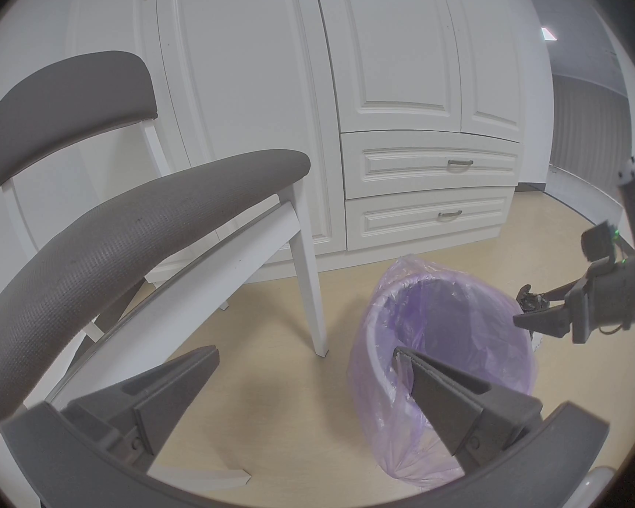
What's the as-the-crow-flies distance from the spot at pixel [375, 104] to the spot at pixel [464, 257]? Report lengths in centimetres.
Best guess: 63.7 centimetres.
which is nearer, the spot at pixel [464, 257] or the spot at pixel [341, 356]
The spot at pixel [341, 356] sits closer.
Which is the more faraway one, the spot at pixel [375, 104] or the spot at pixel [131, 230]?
The spot at pixel [375, 104].
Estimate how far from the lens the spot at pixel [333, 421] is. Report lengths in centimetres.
About 31.1 centimetres.
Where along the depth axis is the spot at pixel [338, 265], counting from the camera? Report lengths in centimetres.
The depth is 68.9 centimetres.
